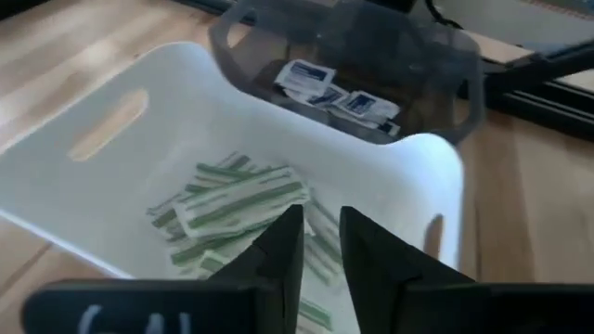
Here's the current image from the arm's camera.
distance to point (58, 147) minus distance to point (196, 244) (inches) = -1.4
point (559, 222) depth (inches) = 9.6
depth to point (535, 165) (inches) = 11.1
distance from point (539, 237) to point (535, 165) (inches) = 3.2
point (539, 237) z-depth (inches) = 9.2
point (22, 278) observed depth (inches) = 6.7
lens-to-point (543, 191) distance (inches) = 10.4
